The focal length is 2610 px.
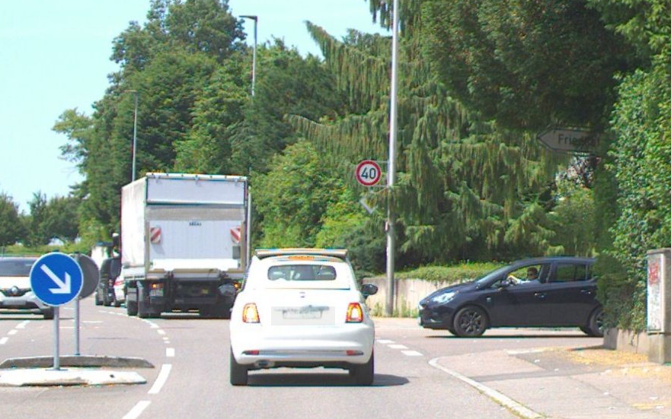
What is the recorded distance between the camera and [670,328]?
3248 cm

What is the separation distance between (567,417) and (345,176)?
5111 centimetres

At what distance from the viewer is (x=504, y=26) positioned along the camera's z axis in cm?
3373

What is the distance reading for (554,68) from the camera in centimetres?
3280

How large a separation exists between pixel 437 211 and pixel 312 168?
15888 millimetres

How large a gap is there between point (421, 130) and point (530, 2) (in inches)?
1184

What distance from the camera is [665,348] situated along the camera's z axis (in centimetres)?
3278

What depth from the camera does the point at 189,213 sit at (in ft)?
216

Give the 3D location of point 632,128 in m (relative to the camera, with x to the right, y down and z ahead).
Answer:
(3.74, -1.01, 32.78)

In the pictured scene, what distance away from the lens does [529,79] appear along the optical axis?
34269mm

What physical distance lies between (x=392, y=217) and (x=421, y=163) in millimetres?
1845

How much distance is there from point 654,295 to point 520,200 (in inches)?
1098

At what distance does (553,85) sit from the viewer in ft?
111

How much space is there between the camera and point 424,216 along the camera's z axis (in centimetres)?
6090

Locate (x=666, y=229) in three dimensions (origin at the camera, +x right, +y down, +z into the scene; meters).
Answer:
(4.04, 0.24, 31.66)

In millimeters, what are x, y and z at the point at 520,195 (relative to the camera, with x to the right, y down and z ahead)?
(4359, -333, 61336)

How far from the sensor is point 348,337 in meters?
28.5

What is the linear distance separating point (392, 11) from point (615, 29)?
32.0 metres
